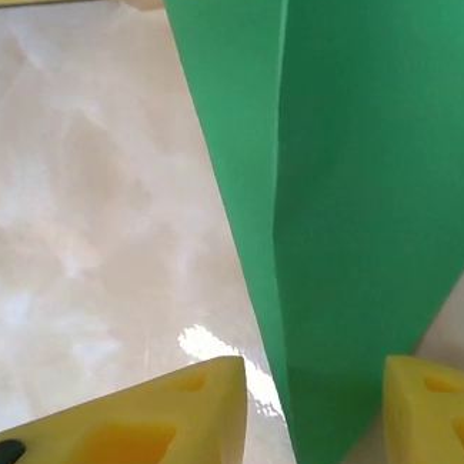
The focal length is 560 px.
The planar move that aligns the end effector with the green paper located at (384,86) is 1 cm to the right and 4 cm up.
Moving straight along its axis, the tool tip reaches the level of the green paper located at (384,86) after 3 cm.
